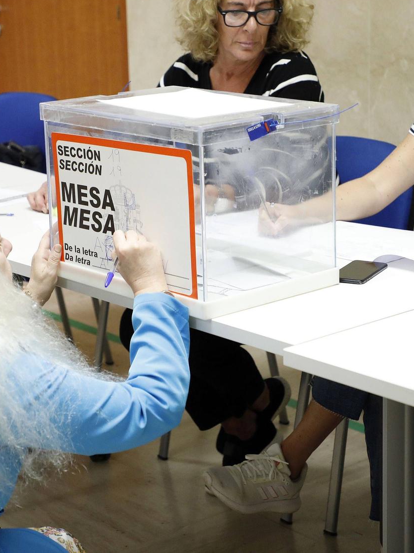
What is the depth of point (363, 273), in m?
1.795
